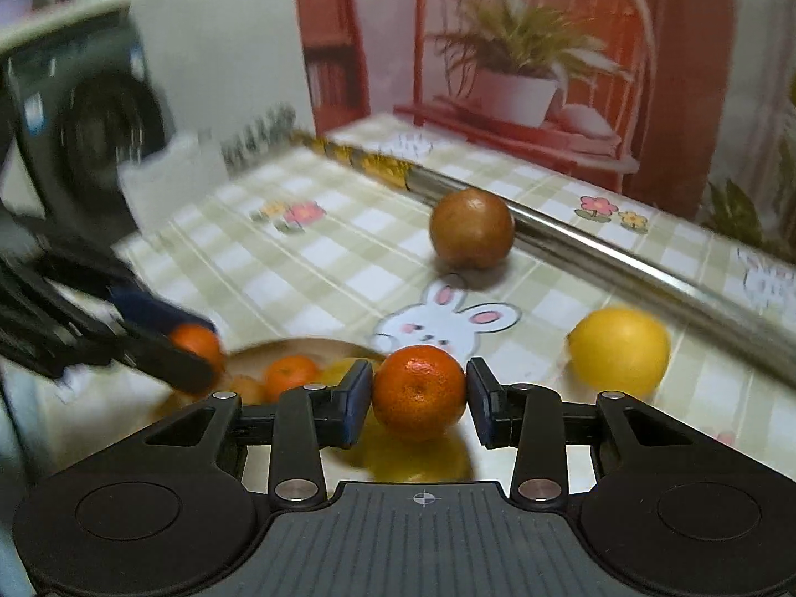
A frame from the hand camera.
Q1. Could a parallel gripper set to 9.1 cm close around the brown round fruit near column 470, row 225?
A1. yes

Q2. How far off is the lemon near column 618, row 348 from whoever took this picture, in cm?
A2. roughly 20.7 cm

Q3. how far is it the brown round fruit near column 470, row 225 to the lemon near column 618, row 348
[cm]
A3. roughly 13.8 cm

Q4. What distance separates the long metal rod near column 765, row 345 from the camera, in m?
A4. roughly 0.213 m

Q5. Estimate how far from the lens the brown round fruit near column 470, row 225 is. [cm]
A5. roughly 29.7 cm

